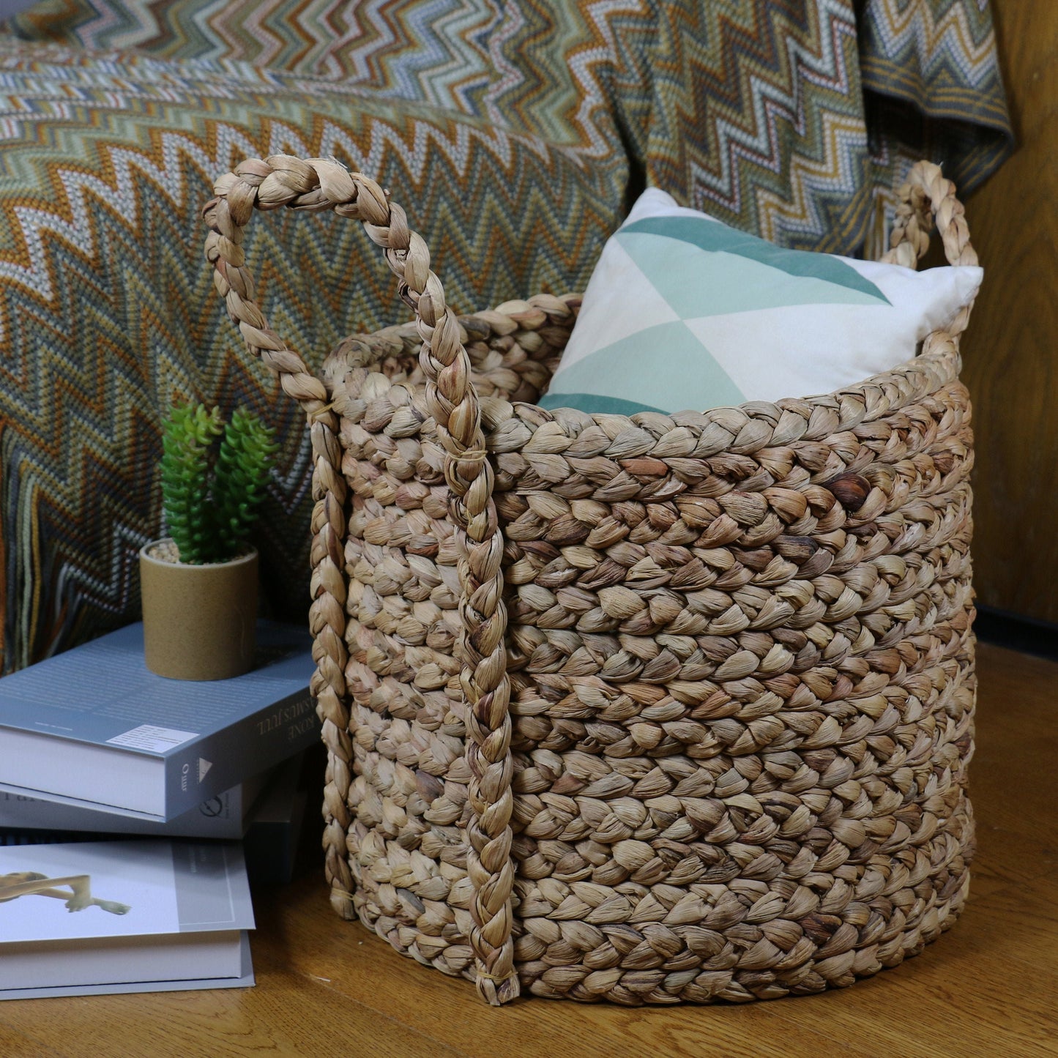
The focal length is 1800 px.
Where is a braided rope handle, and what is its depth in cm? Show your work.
Pixel: (330, 516)
Opposite edges: (304, 161), (508, 999)
Size in the image = √((508 − 304)² + (999 − 161)²) = 862 px
Real size ≈ 50.8 cm
Distance = focal length × real size / size in the image = 1800 × 50.8 / 862 = 106.1 cm
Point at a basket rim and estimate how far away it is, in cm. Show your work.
Pixel: (711, 421)
Opposite edges: (320, 373), (960, 384)
Size in the image = √((960 − 320)² + (384 − 373)²) = 640 px
Real size ≈ 37.8 cm
Distance = focal length × real size / size in the image = 1800 × 37.8 / 640 = 106.3 cm
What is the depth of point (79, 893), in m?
1.138
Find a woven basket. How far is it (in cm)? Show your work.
Pixel: (630, 644)
Opposite edges: (217, 187), (903, 955)
Size in the image = √((903 − 217)² + (955 − 187)²) = 1030 px
Real size ≈ 61.9 cm
Distance = focal length × real size / size in the image = 1800 × 61.9 / 1030 = 108.2 cm
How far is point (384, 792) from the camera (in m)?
1.148
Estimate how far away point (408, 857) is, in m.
1.141
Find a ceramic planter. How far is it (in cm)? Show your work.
Pixel: (198, 616)
Opposite edges: (163, 541), (221, 678)
Size in the image = √((221 − 163)² + (678 − 541)²) = 149 px
Real size ≈ 10.2 cm
Distance = focal length × real size / size in the image = 1800 × 10.2 / 149 = 123.2 cm
